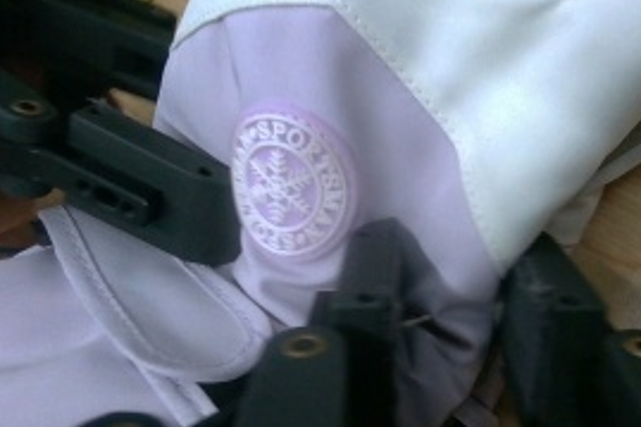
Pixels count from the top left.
Input: Edge to edge, how wide is the round badge at x=289, y=168, in mm? Leave out the unit.
Output: 22
